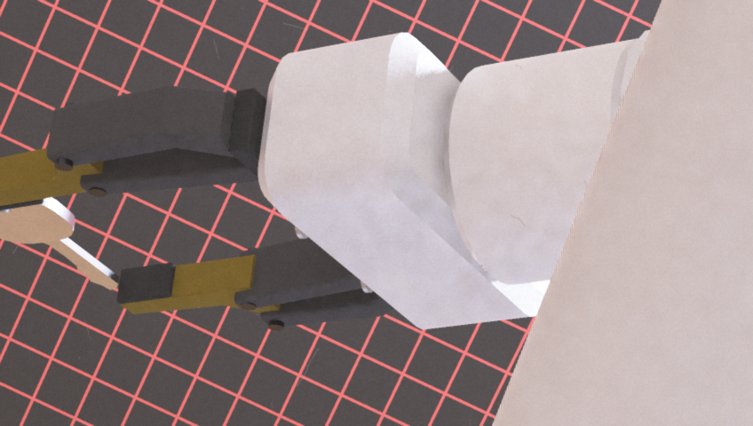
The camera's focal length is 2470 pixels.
Prompt: Please identify which of the surface at (265, 132) and the surface at (666, 106) is nearest the camera. Answer in a sentence.
Response: That's the surface at (666, 106).

Prompt: Which lies at the greater depth: the surface at (249, 82) or the key near (53, 232)? Answer in a sentence.
Response: The surface at (249, 82) is the more distant one.

Prompt: distance camera the surface at (92, 72)
Measure in metres. A rough figure will do. Answer in a sentence.
Response: The camera is 2.9 m from the surface at (92, 72).

Prompt: Distance of the key near (53, 232) relative to the surface at (249, 82)? Measure in metres. A rough figure will do. Tell me briefly.
Response: About 2.3 m, straight-line.

